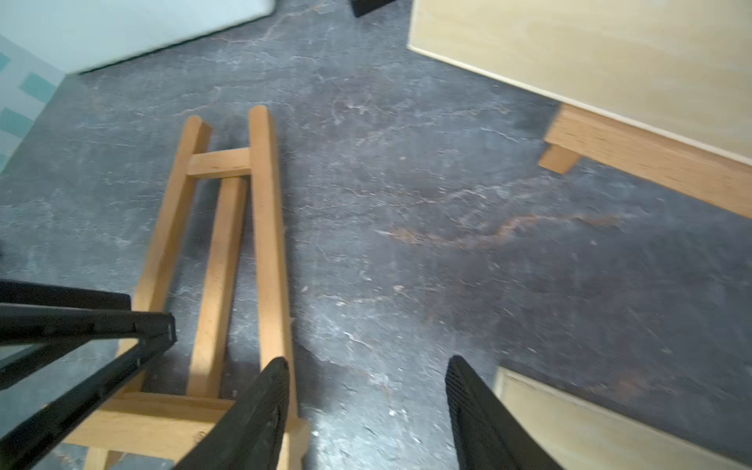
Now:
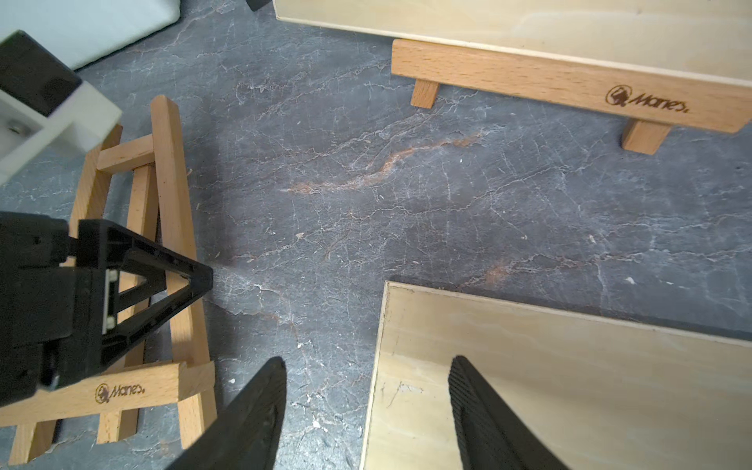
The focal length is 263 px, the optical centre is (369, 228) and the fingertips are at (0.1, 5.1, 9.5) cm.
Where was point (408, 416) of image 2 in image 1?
out of view
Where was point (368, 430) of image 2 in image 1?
out of view
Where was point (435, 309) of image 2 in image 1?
[559, 415]
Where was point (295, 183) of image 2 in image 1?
[396, 227]
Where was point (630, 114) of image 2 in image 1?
out of view
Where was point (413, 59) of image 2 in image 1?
[581, 134]
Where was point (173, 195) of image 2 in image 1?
[270, 223]
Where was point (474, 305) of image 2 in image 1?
[607, 422]
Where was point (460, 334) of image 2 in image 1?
[588, 451]
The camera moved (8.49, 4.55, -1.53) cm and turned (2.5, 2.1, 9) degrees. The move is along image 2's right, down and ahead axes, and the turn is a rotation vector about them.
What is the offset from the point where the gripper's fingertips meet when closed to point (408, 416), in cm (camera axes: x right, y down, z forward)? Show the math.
In image 1: out of view, so can't triangulate
Depth by eye ≈ 16.7 cm
Right of the camera ≈ 2.5 cm
Down from the camera ≈ 11.2 cm
Offset = (right, down, depth) - fingertips = (2.5, 11.2, 16.7) - (0.1, 5.1, 9.5) = (2.4, 6.1, 7.2) cm
Between the fingers? no
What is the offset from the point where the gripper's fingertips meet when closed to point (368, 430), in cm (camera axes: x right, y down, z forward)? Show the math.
In image 1: out of view, so can't triangulate
Depth by eye ≈ 16.9 cm
Right of the camera ≈ -0.1 cm
Down from the camera ≈ 12.1 cm
Offset = (right, down, depth) - fingertips = (-0.1, 12.1, 16.9) - (0.1, 5.1, 9.5) = (-0.2, 7.0, 7.4) cm
Between the fingers? no
